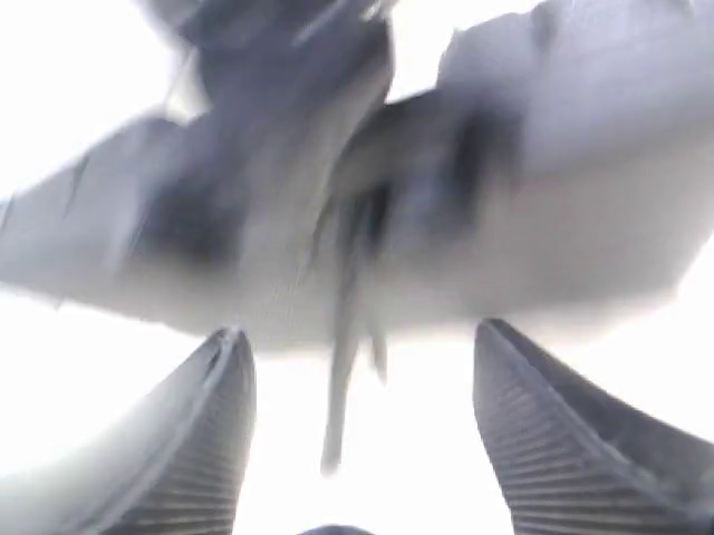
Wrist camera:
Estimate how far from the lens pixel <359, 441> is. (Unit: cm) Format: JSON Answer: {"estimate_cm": 32.7}
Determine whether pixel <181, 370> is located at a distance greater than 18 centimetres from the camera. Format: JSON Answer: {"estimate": false}
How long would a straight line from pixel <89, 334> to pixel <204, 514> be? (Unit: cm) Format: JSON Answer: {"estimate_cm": 40.0}
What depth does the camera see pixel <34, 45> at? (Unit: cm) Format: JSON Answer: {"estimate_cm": 43.0}
